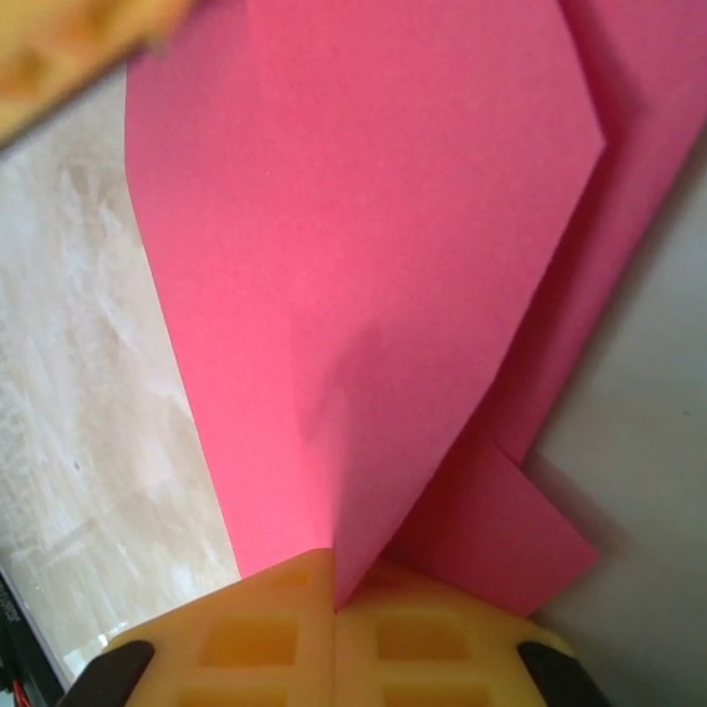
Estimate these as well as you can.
Is the gripper pointing at the paper near (x=366, y=221) tightly enough, meaning within 0.031 m?

no

